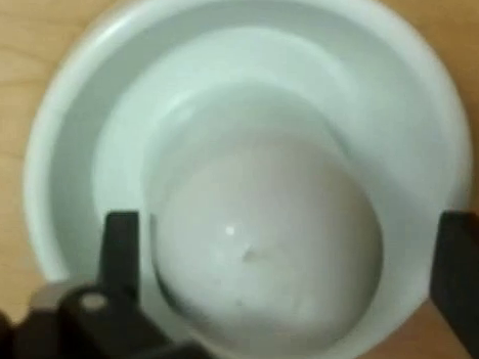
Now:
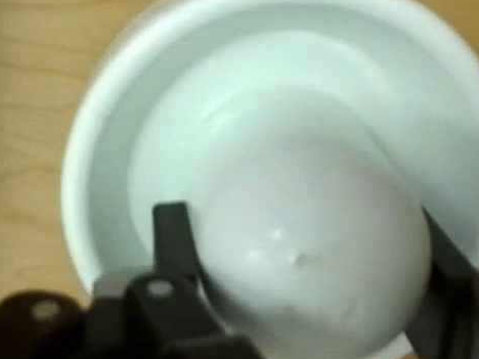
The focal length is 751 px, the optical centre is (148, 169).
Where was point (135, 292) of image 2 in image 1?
on the gripper
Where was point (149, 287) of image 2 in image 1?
on the gripper
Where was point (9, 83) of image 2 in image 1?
out of view
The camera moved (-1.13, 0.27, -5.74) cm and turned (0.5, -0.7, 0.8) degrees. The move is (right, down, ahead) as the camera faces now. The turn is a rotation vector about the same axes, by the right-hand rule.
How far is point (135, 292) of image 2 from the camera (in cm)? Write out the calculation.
Same point in image 1: it moves with the camera, so can't triangulate
Depth by eye ≈ 12.4 cm
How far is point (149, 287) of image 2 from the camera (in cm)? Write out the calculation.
Same point in image 1: it moves with the camera, so can't triangulate
Depth by eye ≈ 12.5 cm
